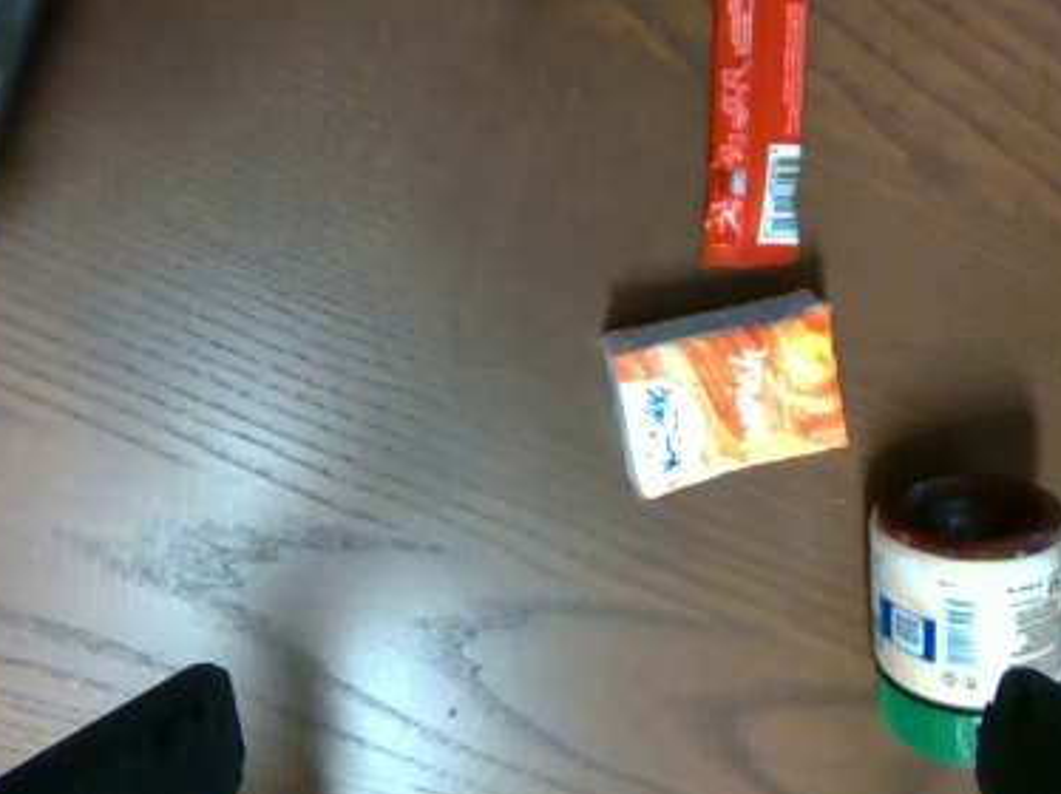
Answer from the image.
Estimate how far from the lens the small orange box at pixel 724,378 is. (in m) About 0.29 m.
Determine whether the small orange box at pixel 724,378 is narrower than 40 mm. No.
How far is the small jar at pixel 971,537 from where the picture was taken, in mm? About 302 mm.
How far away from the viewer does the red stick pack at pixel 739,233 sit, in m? About 0.30 m.
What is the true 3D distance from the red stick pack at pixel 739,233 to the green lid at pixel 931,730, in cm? About 19 cm.
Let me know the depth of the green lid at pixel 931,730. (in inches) About 13 in.
